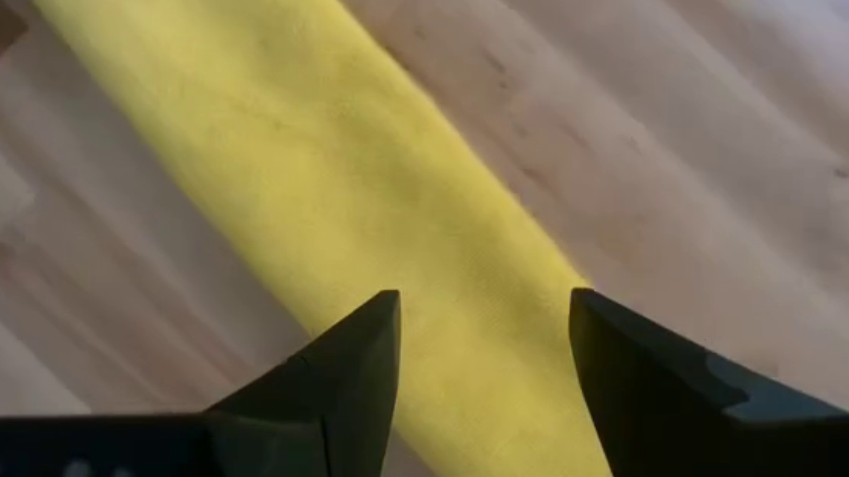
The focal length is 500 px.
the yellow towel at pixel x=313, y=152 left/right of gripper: Left
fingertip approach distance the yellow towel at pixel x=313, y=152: 9.3 centimeters
